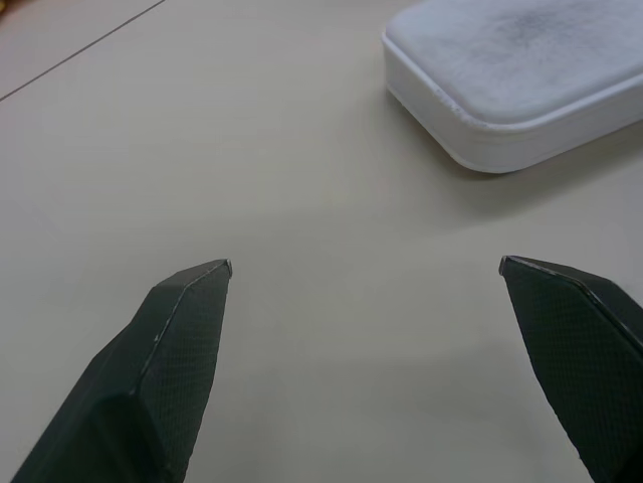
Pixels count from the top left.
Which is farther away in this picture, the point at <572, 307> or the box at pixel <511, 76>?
The box at pixel <511, 76>
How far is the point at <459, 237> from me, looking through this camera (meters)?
0.130 meters
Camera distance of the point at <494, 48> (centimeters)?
12.9 centimeters
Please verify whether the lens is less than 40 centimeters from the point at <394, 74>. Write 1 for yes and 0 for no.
1
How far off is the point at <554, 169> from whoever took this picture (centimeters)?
13.7 centimeters
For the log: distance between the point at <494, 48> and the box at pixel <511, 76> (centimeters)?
1.5 centimeters
